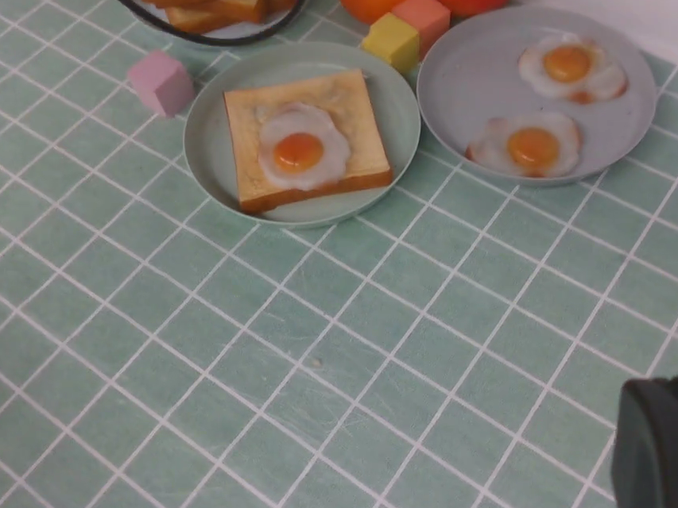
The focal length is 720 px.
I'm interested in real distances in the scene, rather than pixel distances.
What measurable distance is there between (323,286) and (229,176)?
12.7 cm

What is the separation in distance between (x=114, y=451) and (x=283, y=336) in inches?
5.11

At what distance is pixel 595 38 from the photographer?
60.1 centimetres

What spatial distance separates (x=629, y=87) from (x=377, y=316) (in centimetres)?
28.3

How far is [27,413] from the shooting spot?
49.5 centimetres

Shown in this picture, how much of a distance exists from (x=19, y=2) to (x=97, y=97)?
0.172 m

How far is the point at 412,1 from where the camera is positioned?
2.018 feet

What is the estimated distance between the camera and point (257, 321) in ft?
1.675

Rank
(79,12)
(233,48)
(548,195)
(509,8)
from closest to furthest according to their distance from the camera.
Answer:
(548,195), (509,8), (233,48), (79,12)

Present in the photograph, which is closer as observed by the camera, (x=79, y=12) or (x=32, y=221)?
(x=32, y=221)

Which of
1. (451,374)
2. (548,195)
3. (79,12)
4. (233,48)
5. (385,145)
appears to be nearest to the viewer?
(451,374)

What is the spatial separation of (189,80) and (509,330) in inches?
13.32

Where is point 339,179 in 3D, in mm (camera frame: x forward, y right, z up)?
(540, 0, 56)

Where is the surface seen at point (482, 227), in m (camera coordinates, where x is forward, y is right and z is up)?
(0.529, 0.107, 0.020)

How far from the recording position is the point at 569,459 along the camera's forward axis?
0.434 meters

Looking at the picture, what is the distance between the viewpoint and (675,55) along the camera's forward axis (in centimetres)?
58.9

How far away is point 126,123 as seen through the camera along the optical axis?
628 mm

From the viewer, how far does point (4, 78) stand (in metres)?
0.676

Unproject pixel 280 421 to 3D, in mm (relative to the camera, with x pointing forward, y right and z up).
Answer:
(469, -38, -109)

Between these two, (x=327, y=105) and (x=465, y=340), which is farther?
(x=327, y=105)

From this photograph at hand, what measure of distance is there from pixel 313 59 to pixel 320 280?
0.703 feet

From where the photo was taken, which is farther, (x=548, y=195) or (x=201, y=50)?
(x=201, y=50)

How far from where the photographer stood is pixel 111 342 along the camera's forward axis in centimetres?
51.5
